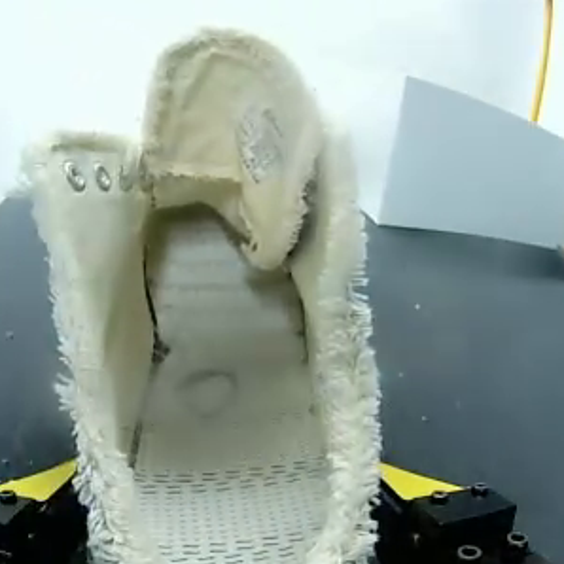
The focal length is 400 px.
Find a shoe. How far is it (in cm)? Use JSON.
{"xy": [228, 430], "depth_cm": 12.1}
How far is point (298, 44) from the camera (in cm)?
116.0
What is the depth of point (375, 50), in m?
1.156
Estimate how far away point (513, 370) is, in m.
0.184
